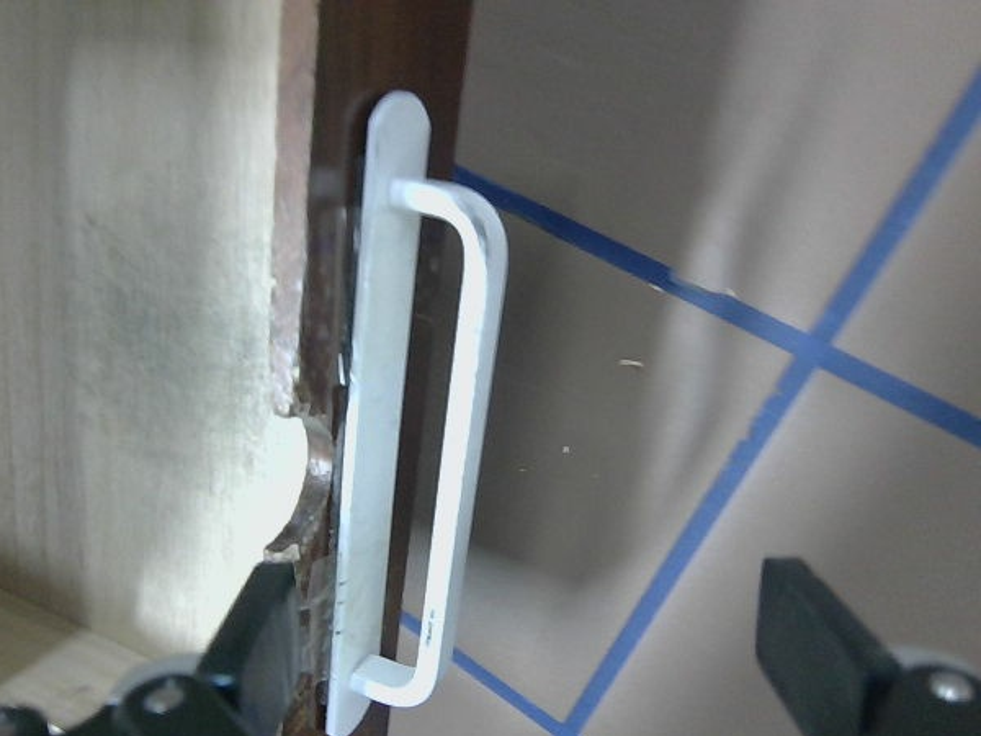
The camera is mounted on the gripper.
- Measure how far the handle at (x=398, y=192) sits above or below the gripper's centerline in the wrist view.
a) 8.0 centimeters down
b) 8.0 centimeters up
- b) 8.0 centimeters up
- How far ahead, along the approach direction, is the handle at (x=398, y=192) from the gripper fingers?
a) 5.0 centimeters
b) 2.3 centimeters
- a) 5.0 centimeters
- Side offset from my fingertips to the handle at (x=398, y=192)?
a) 3.1 centimeters left
b) 3.1 centimeters right
- a) 3.1 centimeters left
